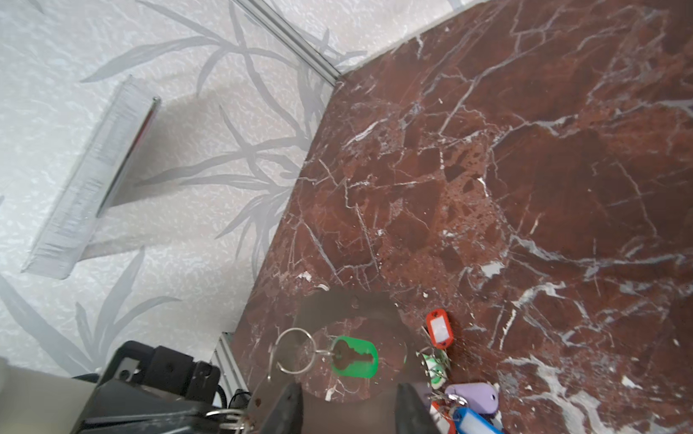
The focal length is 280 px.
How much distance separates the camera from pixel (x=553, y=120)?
Approximately 11.6 in

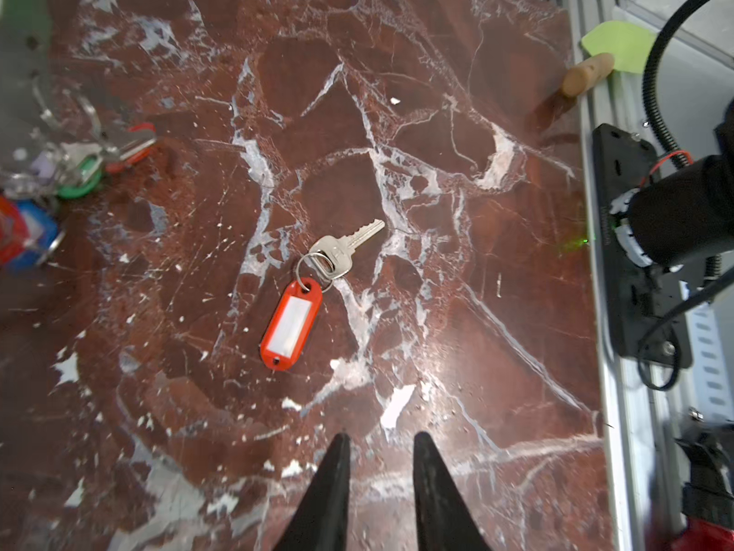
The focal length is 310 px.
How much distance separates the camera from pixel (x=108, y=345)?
Approximately 6.1 in

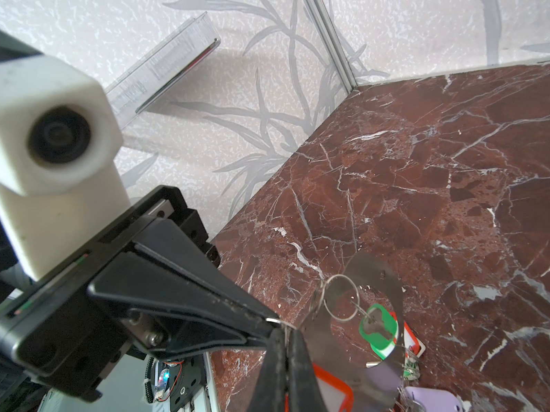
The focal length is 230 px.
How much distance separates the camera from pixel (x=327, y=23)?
Approximately 26.6 in

